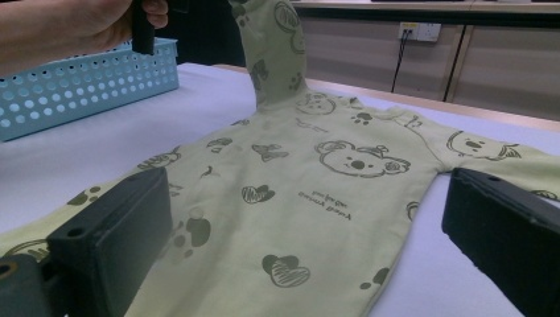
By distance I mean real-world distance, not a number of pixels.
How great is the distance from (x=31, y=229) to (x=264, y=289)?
18.4 cm

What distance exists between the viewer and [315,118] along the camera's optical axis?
374mm

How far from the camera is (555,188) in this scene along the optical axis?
0.245 metres

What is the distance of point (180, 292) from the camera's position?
16.7 centimetres

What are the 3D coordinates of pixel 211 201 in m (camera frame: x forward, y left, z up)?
(0.217, 0.051, -0.033)

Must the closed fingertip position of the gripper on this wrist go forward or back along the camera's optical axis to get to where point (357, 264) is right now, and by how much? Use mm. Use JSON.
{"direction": "forward", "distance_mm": 73}

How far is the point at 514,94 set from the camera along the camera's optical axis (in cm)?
120.4

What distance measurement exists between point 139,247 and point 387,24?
5.028 feet

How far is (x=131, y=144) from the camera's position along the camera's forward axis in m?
0.344

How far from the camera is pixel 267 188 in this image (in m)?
0.257

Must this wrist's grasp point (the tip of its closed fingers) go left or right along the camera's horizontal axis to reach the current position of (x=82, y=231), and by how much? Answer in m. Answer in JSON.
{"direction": "left", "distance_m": 0.046}

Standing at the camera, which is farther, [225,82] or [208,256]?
[225,82]

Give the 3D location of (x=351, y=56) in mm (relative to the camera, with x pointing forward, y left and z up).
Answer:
(1510, -381, 534)

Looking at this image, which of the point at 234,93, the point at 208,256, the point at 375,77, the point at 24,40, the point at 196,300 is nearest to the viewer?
the point at 196,300

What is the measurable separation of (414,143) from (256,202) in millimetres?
189

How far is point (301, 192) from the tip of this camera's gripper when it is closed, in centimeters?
14.3

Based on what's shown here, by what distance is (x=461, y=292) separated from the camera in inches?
6.67

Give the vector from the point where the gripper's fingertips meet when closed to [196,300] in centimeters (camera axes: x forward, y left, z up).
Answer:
(5.2, 5.7, -7.6)

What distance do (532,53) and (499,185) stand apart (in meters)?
1.460

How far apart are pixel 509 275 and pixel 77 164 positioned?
365 mm

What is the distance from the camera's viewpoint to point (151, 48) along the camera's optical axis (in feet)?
1.077

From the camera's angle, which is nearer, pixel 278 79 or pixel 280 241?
pixel 280 241

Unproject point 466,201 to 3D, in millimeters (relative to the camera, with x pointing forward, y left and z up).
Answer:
(81, -53, -13)

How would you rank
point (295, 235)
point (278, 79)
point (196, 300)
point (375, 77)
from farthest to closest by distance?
point (375, 77) > point (278, 79) > point (295, 235) > point (196, 300)

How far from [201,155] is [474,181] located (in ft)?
0.862

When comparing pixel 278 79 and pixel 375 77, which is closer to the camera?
pixel 278 79

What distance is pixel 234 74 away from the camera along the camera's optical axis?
0.591 metres
